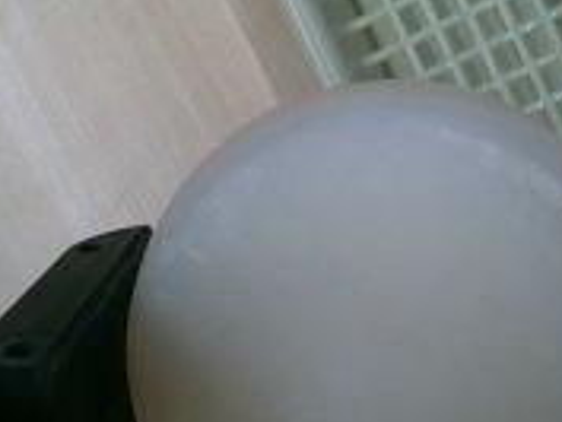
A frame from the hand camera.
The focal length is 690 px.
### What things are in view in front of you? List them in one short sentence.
I see a smooth, round whitish-grey object, a pale green lattice container, a light wood-grain surface and part of my black gripper.

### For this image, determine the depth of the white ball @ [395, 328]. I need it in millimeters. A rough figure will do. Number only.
74

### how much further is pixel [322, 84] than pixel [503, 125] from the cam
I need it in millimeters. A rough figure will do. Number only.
89

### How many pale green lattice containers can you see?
I can see one pale green lattice container.

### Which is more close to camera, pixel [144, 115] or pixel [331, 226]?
pixel [331, 226]

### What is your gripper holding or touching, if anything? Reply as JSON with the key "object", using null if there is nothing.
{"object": "round whitish-grey object"}

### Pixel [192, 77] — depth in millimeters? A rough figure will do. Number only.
200

